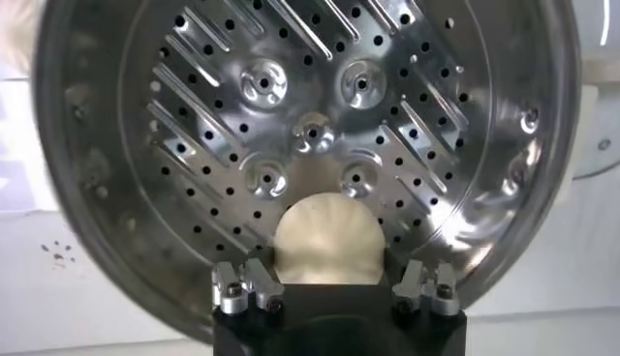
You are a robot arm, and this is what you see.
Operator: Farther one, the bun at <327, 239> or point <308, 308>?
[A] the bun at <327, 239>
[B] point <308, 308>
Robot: A
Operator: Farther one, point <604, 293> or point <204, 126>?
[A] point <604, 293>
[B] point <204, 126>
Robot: A
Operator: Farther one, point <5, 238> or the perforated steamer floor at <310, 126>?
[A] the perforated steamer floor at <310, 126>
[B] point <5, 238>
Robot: B
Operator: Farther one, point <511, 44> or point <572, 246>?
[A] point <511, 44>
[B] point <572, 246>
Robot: B
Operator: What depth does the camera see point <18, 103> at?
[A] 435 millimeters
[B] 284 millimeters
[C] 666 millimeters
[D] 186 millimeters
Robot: D
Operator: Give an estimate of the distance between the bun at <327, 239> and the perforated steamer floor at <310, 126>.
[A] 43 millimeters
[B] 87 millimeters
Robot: B
